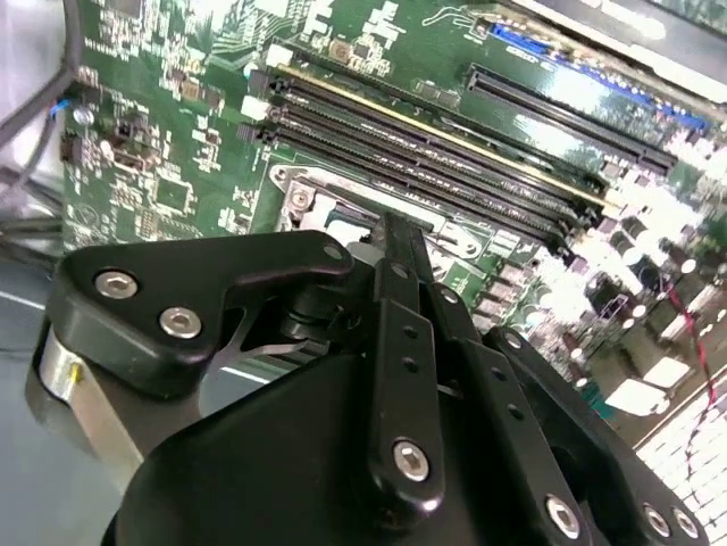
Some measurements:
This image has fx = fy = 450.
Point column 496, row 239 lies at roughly 21 centimetres from the camera.
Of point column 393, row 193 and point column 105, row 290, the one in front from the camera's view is point column 105, row 290.
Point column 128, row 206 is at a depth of 22 centimetres.
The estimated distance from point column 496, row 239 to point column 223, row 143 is 13 centimetres.
